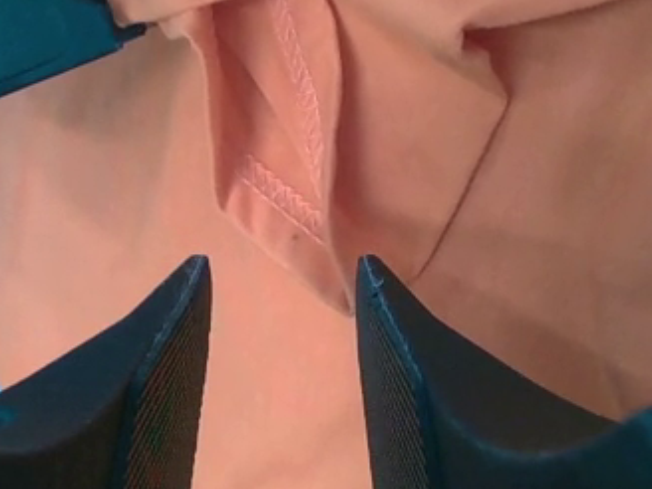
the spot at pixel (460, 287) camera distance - 18.3 cm
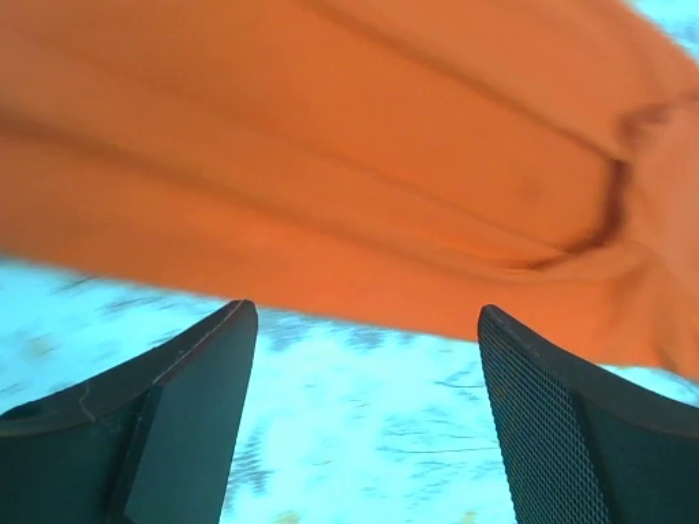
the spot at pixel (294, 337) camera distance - 27.2 cm
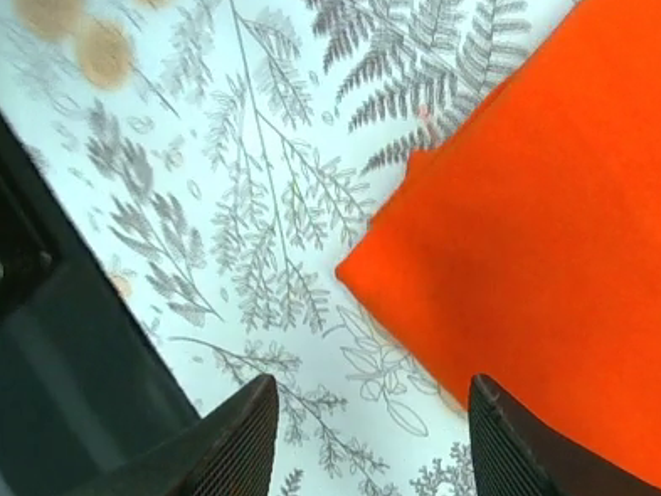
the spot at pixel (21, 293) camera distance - 33.1 cm
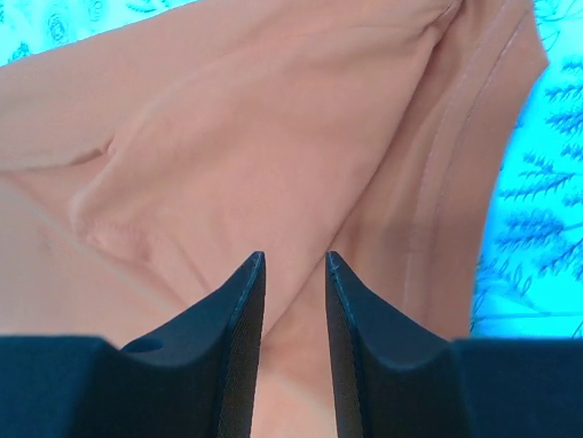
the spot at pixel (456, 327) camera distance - 19.0 cm
